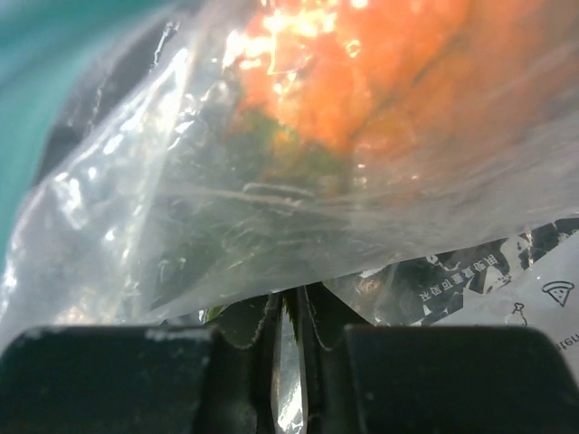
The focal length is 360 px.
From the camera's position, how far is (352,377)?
3.6 centimetres

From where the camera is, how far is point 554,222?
0.446 feet

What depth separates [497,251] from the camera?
0.15 metres

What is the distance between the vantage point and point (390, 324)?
0.577 feet

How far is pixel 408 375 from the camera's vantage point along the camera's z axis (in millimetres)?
33

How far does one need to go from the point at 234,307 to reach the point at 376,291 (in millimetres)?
104

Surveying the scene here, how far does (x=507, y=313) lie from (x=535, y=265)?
0.02m

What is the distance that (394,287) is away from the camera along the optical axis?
0.17m

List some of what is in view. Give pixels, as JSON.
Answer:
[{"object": "pineapple", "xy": [362, 72]}]

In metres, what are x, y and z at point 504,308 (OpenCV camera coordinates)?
(0.088, 0.037, 0.147)

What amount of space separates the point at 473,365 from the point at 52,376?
38mm

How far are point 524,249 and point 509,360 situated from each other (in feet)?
0.44

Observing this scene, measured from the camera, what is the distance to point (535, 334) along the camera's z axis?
34 mm

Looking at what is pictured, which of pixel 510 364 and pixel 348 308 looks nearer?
pixel 510 364

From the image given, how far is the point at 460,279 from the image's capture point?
0.16 m

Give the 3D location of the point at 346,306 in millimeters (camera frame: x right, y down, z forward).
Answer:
(14, 23, 94)
